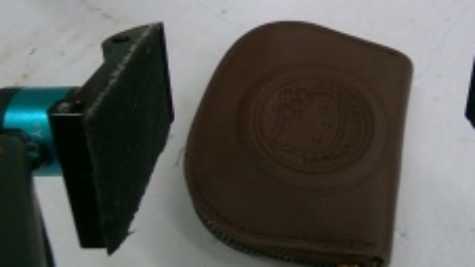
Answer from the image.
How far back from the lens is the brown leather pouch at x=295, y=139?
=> About 0.176 m
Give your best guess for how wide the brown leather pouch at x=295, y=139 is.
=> About 0.080 m
